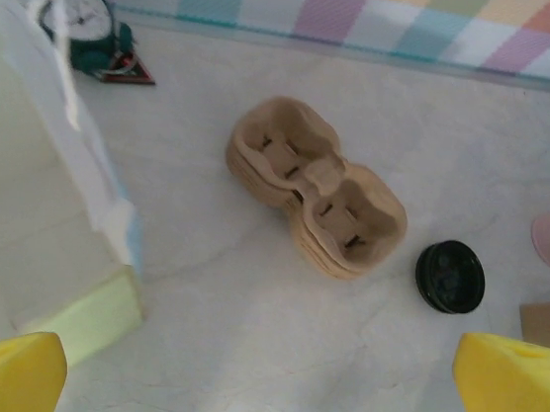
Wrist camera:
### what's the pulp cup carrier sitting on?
a pale marbled surface

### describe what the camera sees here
Two yellow gripper tips frame a pale marbled surface with brown two-cup pulp carriers, a round black object, a white bag-like item on the left and a pastel checked cloth along the top.

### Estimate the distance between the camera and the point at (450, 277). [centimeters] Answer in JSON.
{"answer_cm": 50.0}

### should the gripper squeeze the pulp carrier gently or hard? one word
gently

